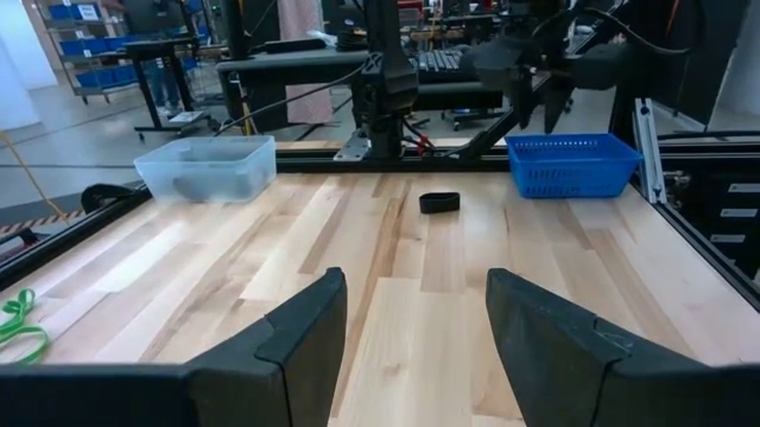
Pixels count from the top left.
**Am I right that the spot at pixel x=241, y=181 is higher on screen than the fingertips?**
yes

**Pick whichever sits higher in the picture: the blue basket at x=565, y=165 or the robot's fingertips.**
the blue basket at x=565, y=165

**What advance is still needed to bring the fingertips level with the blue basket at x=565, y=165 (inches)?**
approximately 15 inches

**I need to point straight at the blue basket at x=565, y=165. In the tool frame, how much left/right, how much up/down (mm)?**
right: 216 millimeters and down: 47 millimeters

